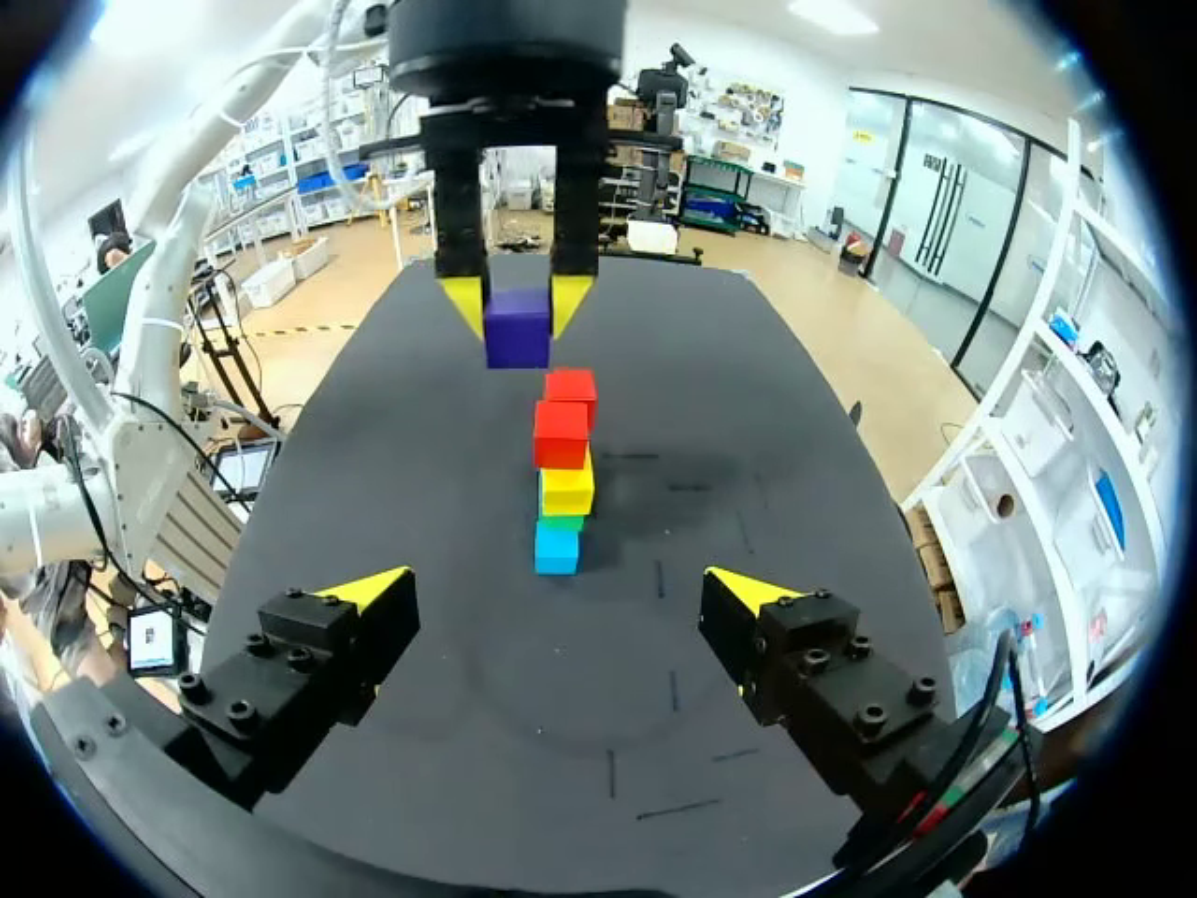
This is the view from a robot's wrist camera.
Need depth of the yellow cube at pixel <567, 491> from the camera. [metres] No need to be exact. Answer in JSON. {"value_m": 0.23}
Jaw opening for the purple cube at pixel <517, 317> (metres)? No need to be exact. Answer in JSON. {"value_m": 0.03}
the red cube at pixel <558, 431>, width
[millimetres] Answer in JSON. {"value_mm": 31}
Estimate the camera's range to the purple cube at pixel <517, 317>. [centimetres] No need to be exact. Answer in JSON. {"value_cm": 17}
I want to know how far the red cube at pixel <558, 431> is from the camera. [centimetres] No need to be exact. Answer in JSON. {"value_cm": 23}
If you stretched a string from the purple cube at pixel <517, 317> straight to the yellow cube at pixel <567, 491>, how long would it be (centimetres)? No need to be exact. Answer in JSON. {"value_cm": 11}
